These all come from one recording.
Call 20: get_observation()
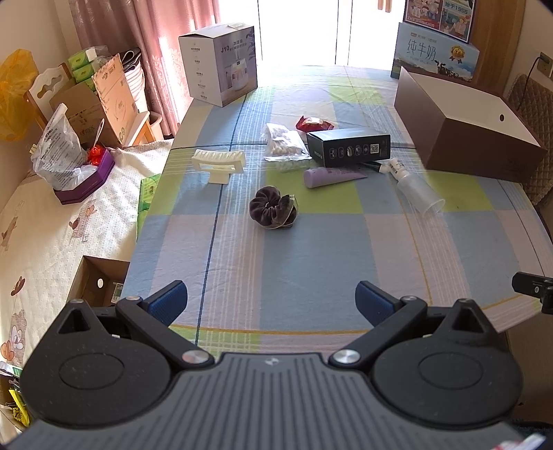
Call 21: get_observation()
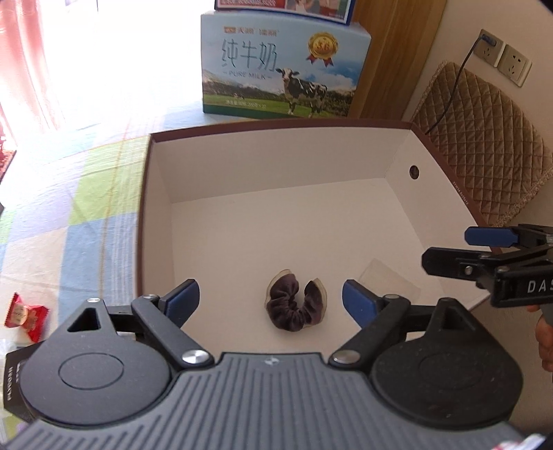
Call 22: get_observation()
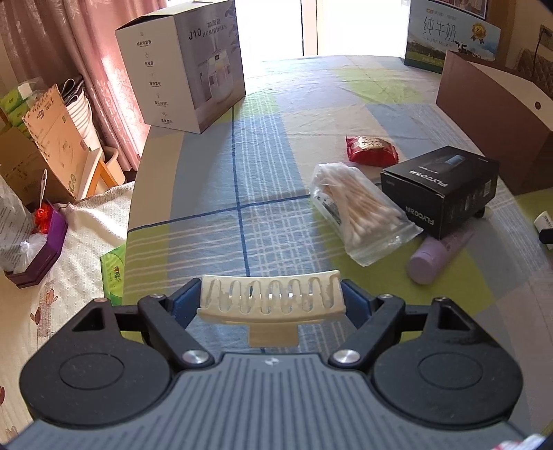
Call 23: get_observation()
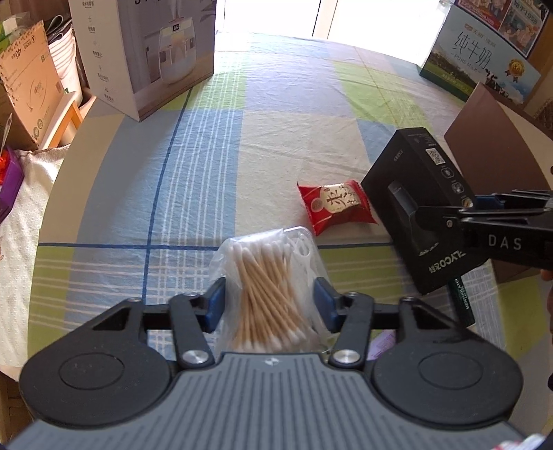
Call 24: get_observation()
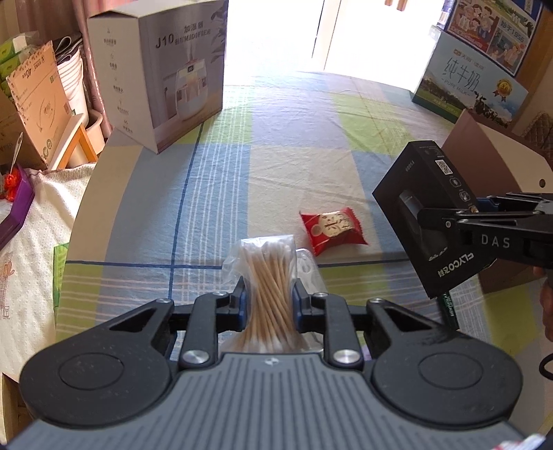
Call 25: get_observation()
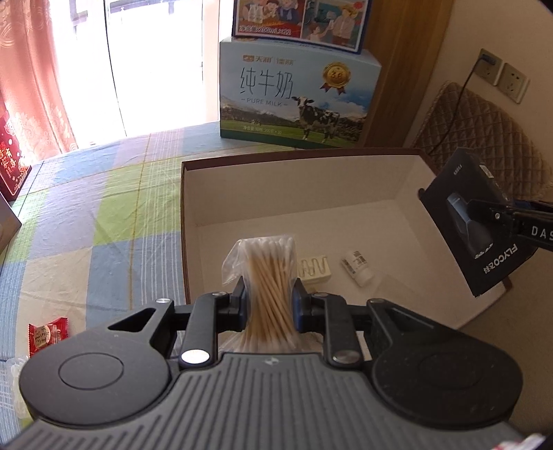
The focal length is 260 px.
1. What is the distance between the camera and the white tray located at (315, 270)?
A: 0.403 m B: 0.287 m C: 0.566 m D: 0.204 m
B
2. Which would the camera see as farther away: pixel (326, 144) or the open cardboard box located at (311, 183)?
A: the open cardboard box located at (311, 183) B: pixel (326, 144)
B
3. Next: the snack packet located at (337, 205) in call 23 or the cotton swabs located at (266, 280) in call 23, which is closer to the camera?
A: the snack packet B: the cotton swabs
B
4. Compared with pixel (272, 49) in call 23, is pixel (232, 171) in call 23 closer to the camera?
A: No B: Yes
B
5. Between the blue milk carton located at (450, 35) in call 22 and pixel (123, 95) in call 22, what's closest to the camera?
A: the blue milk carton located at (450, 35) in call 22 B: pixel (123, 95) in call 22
A
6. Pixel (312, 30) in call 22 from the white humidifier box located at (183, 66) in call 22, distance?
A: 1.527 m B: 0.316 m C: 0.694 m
A
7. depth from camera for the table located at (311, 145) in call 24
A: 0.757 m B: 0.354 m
B
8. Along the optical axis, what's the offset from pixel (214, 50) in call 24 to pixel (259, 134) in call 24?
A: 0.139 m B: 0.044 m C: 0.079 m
C
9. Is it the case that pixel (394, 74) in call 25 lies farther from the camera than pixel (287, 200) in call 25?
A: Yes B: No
A
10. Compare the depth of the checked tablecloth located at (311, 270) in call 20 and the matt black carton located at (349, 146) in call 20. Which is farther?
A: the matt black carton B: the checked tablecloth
A
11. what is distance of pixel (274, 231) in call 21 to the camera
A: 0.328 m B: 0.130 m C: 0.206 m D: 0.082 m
A
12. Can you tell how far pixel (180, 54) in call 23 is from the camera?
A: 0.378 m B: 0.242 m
B
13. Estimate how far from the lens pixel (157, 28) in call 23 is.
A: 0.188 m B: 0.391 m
A
